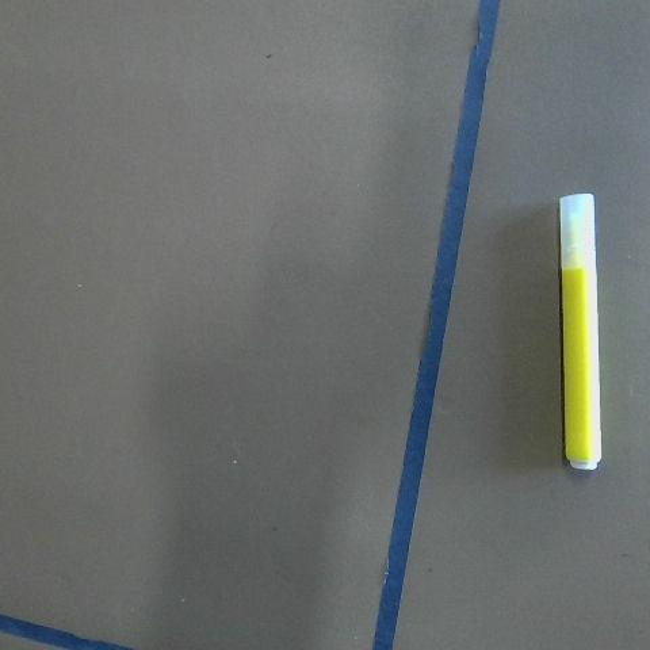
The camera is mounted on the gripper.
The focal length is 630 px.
**Find the depth of the yellow pen located at <580, 333>. Measure in centimetres. Leave out the unit.**
30.3

**Work out how long the yellow pen located at <580, 333> is. Measure in centimetres. Leave out the unit.**
13.3

